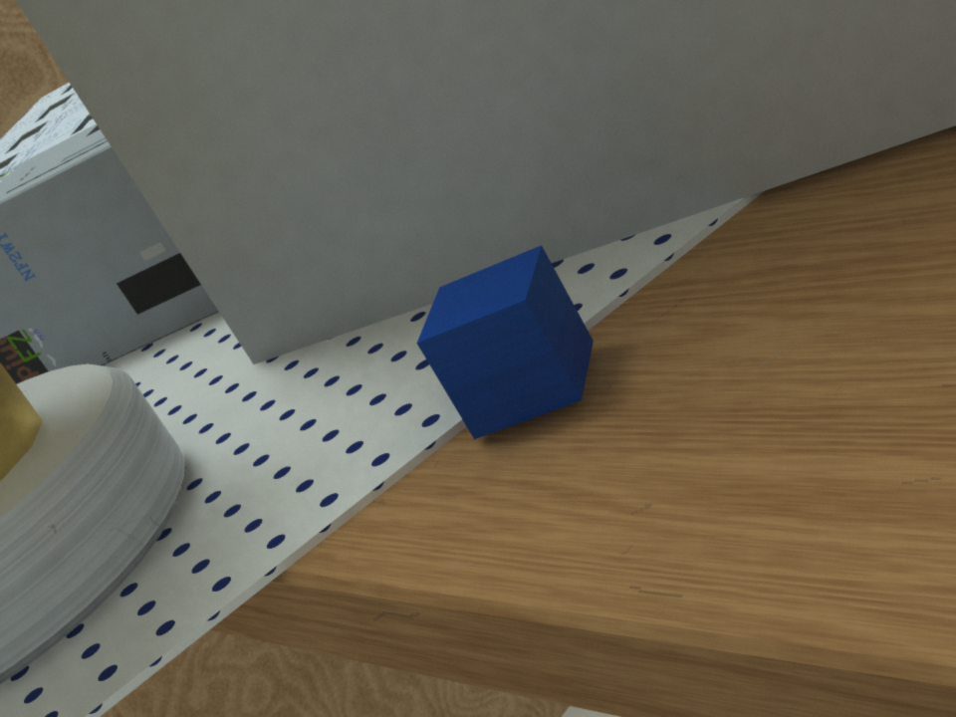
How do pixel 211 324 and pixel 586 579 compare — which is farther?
pixel 211 324

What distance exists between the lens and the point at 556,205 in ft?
1.372

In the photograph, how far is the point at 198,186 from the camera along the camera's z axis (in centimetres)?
45.0

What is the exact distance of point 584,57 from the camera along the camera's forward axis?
39.1cm

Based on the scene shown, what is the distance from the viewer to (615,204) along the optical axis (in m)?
0.412

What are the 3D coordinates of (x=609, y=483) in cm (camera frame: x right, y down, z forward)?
(2.8, 2.6, 31.3)

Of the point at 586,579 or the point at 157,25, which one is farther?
the point at 157,25

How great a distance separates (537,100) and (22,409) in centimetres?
16.4

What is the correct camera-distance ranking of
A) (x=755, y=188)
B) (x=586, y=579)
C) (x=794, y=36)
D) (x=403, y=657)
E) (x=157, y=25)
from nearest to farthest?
(x=586, y=579)
(x=403, y=657)
(x=794, y=36)
(x=755, y=188)
(x=157, y=25)

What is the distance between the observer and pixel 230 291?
0.469 m

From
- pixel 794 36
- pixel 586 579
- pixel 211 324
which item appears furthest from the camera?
pixel 211 324

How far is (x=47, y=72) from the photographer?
108.2cm

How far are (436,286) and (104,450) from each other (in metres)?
0.112

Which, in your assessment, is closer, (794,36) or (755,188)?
(794,36)

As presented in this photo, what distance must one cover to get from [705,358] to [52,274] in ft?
0.982

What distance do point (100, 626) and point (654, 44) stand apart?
203 mm

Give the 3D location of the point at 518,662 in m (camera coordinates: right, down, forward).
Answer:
(0.008, 0.062, 0.302)

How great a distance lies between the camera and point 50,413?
42.0 cm

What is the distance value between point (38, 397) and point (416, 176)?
0.425 ft

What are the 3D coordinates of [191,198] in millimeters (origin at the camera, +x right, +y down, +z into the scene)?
(-87, -49, 453)

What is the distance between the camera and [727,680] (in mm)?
256

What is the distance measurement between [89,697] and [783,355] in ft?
0.573

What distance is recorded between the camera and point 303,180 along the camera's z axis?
0.438m
